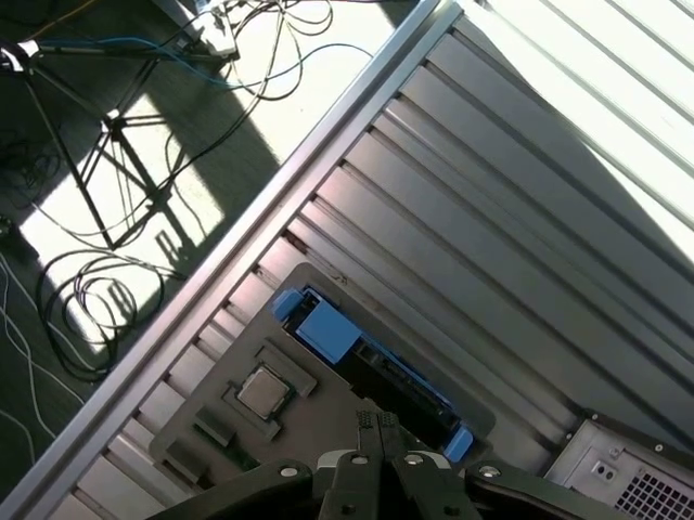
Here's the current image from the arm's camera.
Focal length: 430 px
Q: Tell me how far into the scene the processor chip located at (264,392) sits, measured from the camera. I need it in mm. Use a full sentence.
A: The distance between the lens and the processor chip located at (264,392) is 348 mm.
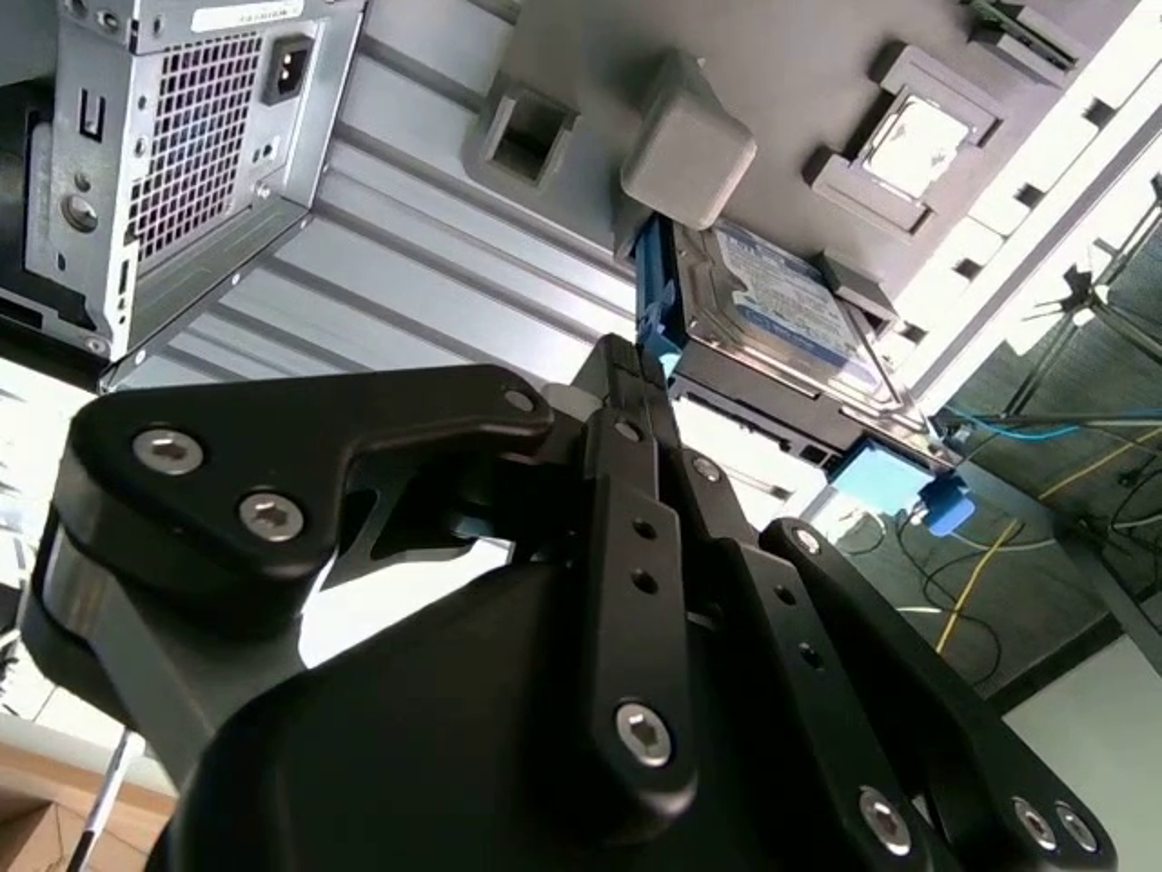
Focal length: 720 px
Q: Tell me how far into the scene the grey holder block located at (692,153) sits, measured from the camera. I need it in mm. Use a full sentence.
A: The distance between the lens and the grey holder block located at (692,153) is 191 mm.
